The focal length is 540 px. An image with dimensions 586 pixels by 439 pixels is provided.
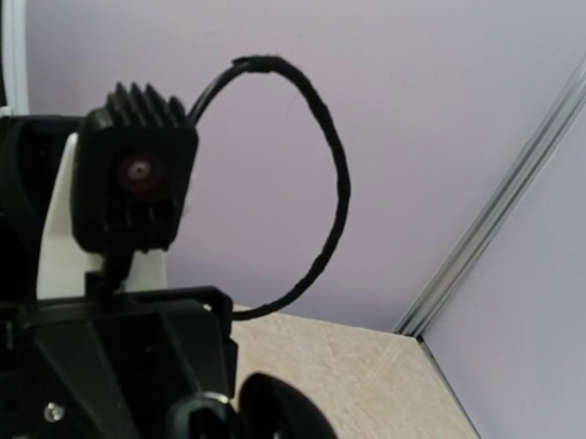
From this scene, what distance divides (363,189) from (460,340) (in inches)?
12.97

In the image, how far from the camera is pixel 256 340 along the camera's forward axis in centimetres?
71.5

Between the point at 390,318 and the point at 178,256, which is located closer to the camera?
the point at 178,256

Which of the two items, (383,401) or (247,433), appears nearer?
(247,433)

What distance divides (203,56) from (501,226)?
0.568m

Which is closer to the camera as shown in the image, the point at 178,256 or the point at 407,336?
the point at 178,256

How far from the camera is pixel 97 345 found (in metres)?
0.159

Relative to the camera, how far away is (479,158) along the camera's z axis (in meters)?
0.825

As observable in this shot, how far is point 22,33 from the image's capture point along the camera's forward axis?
0.960ft

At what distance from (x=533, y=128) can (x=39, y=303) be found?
0.825 meters

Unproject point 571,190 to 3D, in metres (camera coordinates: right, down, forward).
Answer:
(0.428, -0.046, 0.780)

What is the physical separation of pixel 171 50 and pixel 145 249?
0.467 metres

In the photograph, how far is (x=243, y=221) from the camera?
751mm

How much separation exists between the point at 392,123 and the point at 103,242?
622mm

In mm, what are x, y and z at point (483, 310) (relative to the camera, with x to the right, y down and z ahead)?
(318, 150, 870)

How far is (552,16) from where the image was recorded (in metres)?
0.720

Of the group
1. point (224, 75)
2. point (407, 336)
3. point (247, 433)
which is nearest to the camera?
point (247, 433)

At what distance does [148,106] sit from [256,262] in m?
0.654

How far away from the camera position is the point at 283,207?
2.490ft

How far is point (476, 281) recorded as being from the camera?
90.1cm

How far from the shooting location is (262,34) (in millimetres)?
611

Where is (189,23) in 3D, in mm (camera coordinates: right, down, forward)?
(-114, -218, 577)

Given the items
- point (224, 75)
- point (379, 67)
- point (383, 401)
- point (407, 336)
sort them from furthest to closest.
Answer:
point (407, 336) > point (383, 401) > point (379, 67) > point (224, 75)
